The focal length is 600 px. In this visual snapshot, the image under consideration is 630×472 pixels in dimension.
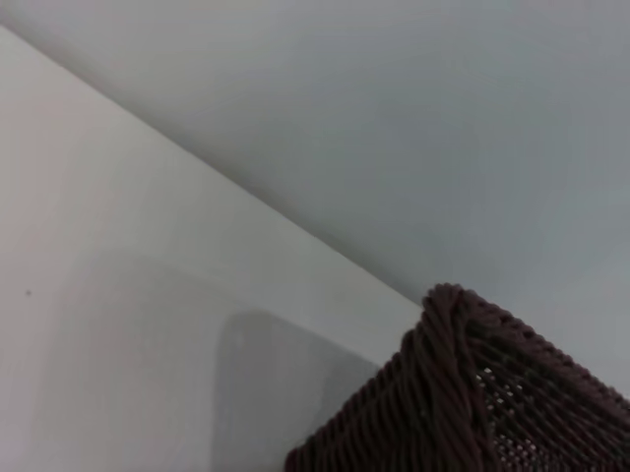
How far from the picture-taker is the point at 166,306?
0.258 meters

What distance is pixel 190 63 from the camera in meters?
0.306

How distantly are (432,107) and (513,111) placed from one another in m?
0.045

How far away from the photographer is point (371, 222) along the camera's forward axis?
1.312 feet

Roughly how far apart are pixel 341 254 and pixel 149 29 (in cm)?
19.9

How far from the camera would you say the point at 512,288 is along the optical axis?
0.461 metres

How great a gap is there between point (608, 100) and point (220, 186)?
218 millimetres

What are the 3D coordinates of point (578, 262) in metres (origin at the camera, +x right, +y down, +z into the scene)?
(0.195, 0.017, 0.438)

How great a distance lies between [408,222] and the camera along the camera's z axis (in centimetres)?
40.1

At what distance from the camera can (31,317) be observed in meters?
0.207

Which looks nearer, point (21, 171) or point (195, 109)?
point (21, 171)

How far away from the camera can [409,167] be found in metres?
0.364

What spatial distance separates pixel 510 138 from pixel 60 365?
0.267m

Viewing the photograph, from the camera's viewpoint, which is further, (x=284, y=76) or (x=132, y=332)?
(x=284, y=76)

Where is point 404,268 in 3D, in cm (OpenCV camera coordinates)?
(7.0, 2.2, 43.9)

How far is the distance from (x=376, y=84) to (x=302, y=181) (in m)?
0.080

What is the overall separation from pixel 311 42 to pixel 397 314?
0.672 feet

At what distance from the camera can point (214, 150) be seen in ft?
1.146

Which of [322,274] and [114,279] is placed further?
[322,274]

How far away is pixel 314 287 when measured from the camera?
1.174 ft

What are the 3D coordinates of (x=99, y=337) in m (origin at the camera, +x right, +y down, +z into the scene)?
(-0.077, 0.037, 0.224)
